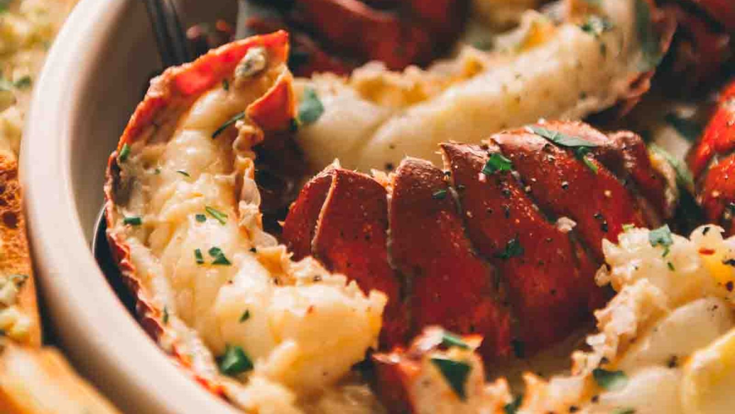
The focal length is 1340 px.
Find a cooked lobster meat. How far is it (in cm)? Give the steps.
Pixel: (484, 231)
Edge pixels: (296, 258), (669, 204)
Size in the image = sqrt((669 - 296)^2 + (258 - 204)^2) = 377 px
Real size ≈ 8.8 cm
Depth = focal length * real size / size in the image = 1340 * 8.8 / 377 = 31.3 cm
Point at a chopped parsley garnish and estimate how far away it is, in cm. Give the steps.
Pixel: (569, 144)
Edge pixels: (527, 127), (597, 166)
Size in the image = sqrt((597 - 527)^2 + (166 - 127)^2) = 80 px
Real size ≈ 1.9 cm
Depth = focal length * real size / size in the image = 1340 * 1.9 / 80 = 31.8 cm
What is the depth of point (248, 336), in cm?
28.6
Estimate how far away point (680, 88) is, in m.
0.410
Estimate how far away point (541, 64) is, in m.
0.371
